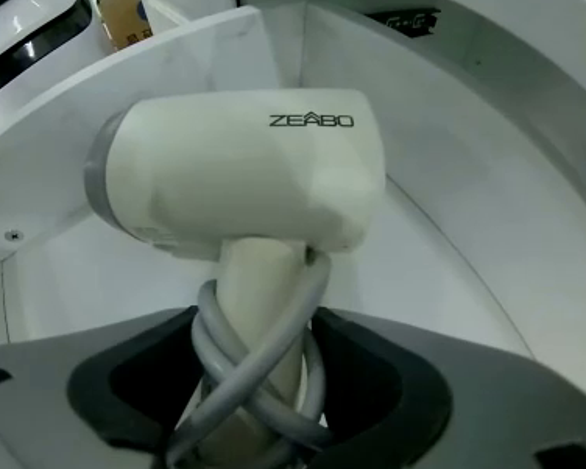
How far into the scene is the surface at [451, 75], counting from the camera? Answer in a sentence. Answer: The surface at [451, 75] is at a depth of 7.8 cm.
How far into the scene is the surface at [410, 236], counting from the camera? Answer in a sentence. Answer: The surface at [410, 236] is at a depth of 14.1 cm.
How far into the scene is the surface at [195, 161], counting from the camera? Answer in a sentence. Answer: The surface at [195, 161] is at a depth of 7.2 cm.
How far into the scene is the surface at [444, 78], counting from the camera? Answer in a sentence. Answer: The surface at [444, 78] is at a depth of 8.1 cm.
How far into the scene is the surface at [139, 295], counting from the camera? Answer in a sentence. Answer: The surface at [139, 295] is at a depth of 11.4 cm.
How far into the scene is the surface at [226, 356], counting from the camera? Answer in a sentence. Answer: The surface at [226, 356] is at a depth of 7.6 cm.
